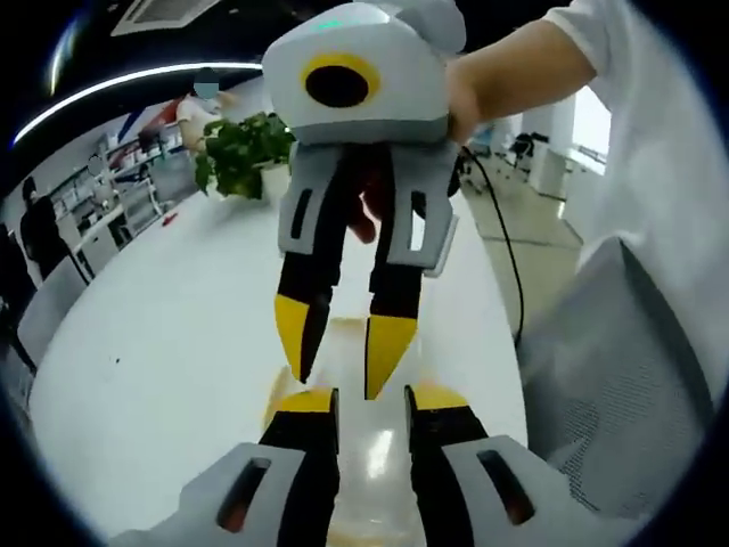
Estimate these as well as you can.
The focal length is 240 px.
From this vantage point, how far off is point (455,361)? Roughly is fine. 24 cm
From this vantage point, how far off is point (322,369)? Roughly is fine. 25 cm
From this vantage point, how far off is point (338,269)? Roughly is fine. 14 cm
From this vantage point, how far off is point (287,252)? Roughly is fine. 12 cm
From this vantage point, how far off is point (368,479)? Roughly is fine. 15 cm
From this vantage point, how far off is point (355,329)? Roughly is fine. 29 cm
